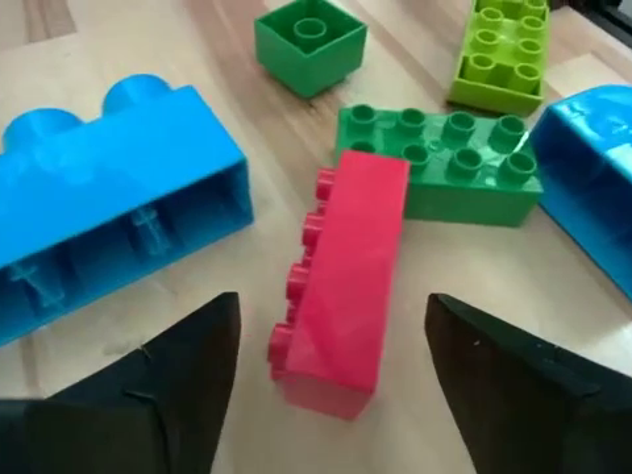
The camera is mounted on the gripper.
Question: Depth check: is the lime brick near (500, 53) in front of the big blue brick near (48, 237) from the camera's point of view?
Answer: no

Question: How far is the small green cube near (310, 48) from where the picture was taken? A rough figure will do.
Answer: 0.17 metres

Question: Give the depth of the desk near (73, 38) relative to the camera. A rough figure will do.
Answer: 0.19 metres

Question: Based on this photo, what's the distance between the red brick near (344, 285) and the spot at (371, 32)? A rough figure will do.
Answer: 0.15 metres

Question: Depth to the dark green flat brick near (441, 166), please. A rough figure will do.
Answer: 0.13 metres

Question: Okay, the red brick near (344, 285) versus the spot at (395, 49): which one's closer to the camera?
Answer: the red brick near (344, 285)

